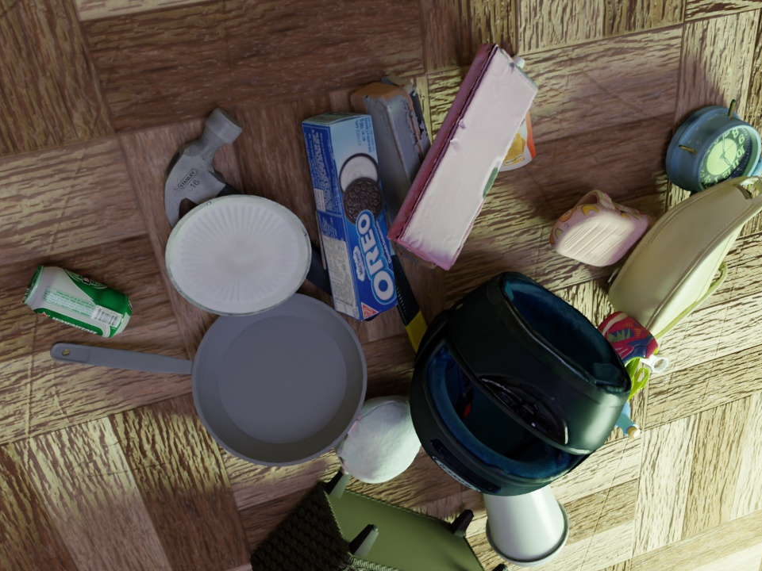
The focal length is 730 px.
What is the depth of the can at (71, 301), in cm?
77.9
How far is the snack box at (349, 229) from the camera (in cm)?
80.7
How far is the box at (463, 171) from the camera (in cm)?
78.2
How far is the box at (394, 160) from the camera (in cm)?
81.6
